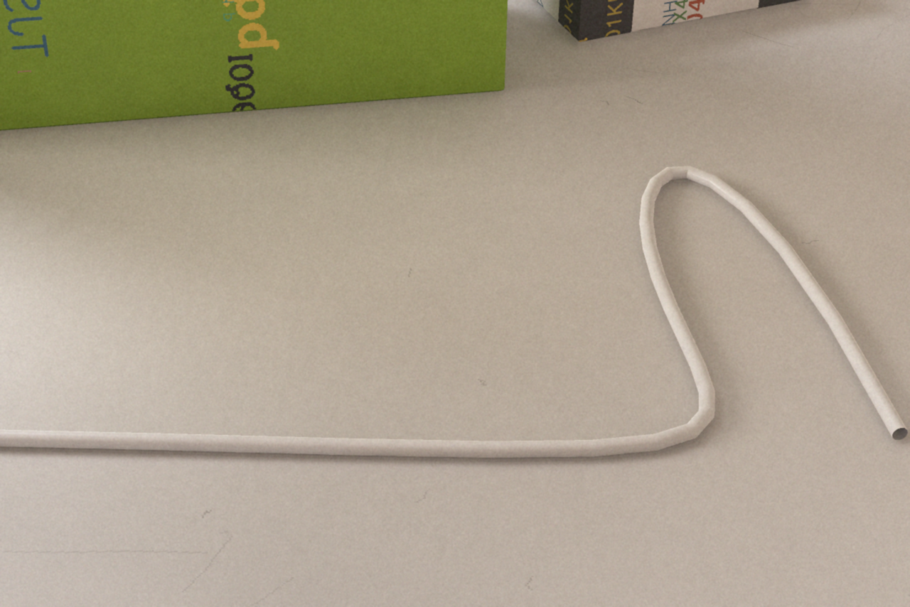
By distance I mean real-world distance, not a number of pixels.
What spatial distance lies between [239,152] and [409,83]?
51 mm

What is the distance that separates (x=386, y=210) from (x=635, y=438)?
0.331 feet

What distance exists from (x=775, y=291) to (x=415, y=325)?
0.08 m

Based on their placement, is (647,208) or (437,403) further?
(647,208)

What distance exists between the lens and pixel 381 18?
0.41 m

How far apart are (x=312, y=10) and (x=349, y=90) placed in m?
0.03

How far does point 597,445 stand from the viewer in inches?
12.33

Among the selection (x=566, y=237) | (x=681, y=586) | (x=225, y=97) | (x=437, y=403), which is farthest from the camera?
(x=225, y=97)

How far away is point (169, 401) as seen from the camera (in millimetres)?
327

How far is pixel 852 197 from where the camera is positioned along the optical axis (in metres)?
0.39

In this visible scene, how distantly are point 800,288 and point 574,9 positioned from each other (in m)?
0.13

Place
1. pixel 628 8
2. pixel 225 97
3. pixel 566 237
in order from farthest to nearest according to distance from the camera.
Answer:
1. pixel 628 8
2. pixel 225 97
3. pixel 566 237

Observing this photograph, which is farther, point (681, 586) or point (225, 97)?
point (225, 97)

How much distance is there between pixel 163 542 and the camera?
29.4 cm

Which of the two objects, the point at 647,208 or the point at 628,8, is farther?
the point at 628,8

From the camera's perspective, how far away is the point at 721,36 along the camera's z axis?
462 mm

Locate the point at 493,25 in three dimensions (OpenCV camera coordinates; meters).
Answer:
(0.010, -0.073, 0.421)

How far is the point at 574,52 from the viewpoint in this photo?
0.45 metres

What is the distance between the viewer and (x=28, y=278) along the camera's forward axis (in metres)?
0.36

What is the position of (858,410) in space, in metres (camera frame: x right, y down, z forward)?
(0.083, 0.022, 0.328)

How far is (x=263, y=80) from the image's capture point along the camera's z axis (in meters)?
0.42

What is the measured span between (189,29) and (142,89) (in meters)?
0.02

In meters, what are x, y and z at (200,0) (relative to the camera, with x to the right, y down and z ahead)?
(-0.064, -0.076, 0.401)
